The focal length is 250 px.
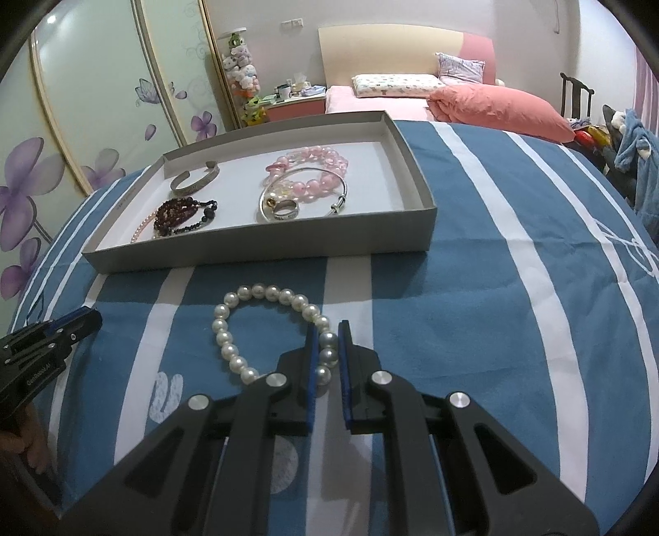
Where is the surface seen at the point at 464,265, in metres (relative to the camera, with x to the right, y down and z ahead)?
(0.086, -0.002, 0.144)

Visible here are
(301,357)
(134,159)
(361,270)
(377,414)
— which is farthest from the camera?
(134,159)

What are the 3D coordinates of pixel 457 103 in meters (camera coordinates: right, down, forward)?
(0.538, -0.690, 0.788)

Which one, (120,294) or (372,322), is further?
(120,294)

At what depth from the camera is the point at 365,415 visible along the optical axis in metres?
0.064

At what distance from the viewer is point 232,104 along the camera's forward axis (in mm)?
1788

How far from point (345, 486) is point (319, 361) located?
63 mm

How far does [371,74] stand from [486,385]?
82.76 inches

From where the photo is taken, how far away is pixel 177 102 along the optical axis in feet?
3.741

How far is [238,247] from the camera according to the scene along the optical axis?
0.503 feet

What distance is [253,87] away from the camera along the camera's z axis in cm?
158.4

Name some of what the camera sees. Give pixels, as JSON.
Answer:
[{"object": "pearl bracelet", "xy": [264, 322]}]

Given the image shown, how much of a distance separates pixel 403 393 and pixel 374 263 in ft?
0.318

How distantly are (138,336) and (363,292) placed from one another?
16.2 cm

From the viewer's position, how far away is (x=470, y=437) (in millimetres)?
47

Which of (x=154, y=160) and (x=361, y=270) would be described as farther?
(x=154, y=160)

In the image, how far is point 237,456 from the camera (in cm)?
4.3

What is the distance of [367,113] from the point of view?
26.0 cm
